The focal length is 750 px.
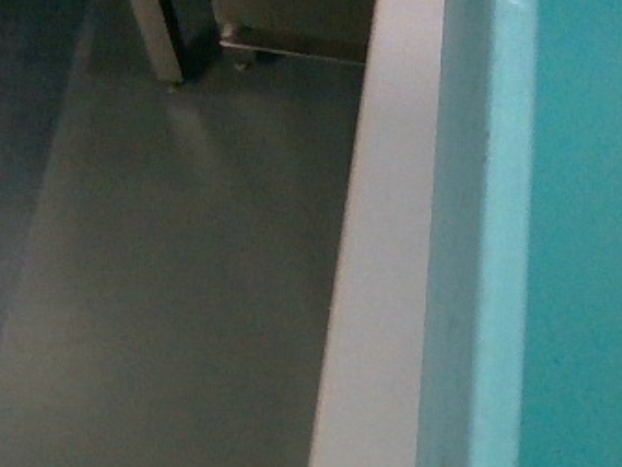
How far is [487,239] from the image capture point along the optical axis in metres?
0.067

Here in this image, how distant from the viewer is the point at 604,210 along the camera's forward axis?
0.524ft

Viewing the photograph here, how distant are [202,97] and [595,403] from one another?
1016mm

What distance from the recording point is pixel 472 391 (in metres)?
0.071

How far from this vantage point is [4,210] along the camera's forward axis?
1064 mm

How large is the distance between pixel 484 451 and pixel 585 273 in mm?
99

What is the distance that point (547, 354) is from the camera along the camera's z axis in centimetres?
15.2

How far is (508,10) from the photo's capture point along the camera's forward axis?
73mm

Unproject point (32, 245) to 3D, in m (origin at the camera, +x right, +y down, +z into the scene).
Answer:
(-0.374, 0.020, 1.051)

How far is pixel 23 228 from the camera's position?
1.059m

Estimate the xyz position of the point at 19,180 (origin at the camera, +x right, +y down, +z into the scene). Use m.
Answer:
(-0.398, -0.068, 1.082)

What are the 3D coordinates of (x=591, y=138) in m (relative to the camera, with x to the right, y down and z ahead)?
(0.062, -0.021, 0.164)

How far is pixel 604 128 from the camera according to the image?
16.5cm

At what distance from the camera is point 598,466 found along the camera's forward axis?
0.145 metres
